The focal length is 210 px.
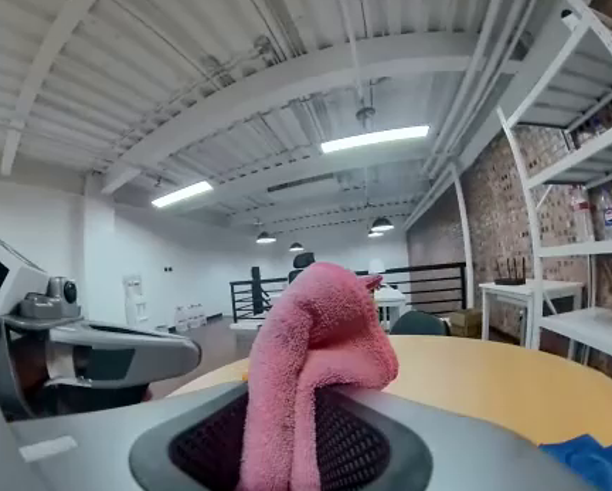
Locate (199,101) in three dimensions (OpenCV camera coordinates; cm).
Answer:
(-114.7, -165.5, 203.8)

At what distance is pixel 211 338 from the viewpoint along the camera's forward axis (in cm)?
345.7

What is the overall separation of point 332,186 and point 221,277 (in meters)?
3.66

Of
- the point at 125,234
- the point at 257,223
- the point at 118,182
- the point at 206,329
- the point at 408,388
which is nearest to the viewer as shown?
the point at 408,388

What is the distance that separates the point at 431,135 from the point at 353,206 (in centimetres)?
244.4

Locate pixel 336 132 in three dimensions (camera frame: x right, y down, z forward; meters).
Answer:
(0.463, -1.664, 3.038)

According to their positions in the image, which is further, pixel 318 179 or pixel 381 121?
pixel 318 179

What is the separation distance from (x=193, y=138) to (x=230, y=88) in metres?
0.70

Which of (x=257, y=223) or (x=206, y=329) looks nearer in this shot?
(x=206, y=329)

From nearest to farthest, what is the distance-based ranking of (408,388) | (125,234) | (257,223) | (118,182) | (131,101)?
(408,388), (131,101), (118,182), (125,234), (257,223)

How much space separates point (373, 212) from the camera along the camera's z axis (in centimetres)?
513.6

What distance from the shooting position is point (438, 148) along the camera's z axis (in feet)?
9.17

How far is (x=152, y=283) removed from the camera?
364.0 cm

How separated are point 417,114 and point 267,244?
13.909 ft

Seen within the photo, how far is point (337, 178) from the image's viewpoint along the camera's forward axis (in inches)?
157.21

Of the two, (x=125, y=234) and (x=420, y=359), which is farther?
(x=125, y=234)

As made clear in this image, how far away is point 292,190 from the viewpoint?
426.8cm

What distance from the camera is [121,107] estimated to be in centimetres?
168.9

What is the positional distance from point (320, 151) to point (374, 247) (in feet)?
8.81

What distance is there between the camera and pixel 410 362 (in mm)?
502

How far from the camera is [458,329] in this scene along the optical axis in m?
2.46

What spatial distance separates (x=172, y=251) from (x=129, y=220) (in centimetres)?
118.7

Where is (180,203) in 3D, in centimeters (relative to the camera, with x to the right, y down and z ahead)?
(-274.3, -99.1, 428.5)
